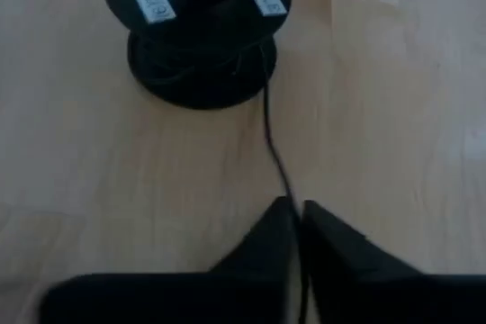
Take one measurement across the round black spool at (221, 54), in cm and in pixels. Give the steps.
Real span ≈ 6.3 cm
Endpoints: (128, 54), (276, 54)
Span in pixels = 276 - 128 = 148 px
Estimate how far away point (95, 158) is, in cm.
10.4
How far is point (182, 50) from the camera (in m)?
0.096
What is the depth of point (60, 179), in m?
0.099
